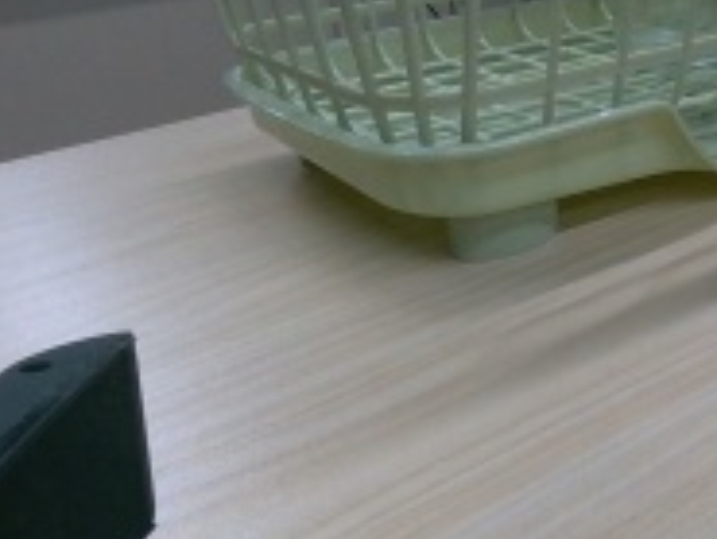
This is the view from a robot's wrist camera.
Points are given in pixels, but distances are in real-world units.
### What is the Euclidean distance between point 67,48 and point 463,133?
143.7 centimetres.

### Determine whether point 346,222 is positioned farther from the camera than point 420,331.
Yes.

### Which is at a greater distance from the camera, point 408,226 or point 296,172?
Point 296,172.

